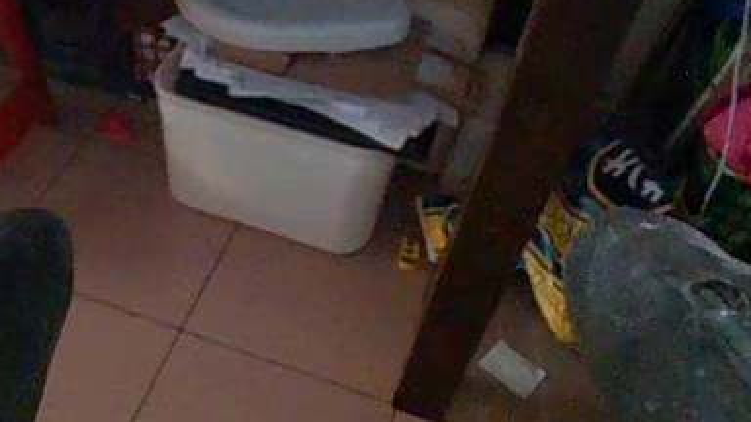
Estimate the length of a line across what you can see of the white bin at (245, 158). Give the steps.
Actual size ~ 29.0 cm
Edges: (161, 116), (374, 223)
Size in the image = sqrt((374 - 161)**2 + (223 - 116)**2) = 238 px
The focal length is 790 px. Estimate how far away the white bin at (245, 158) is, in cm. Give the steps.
Distance from the camera = focal length * actual size / size in the image = 790 * 29.0 / 238 = 96.3 cm
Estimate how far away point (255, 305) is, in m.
0.96
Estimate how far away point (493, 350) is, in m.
0.92
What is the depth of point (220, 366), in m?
0.90
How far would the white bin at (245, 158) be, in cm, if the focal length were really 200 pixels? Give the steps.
Distance from the camera = focal length * actual size / size in the image = 200 * 29.0 / 238 = 24.4 cm
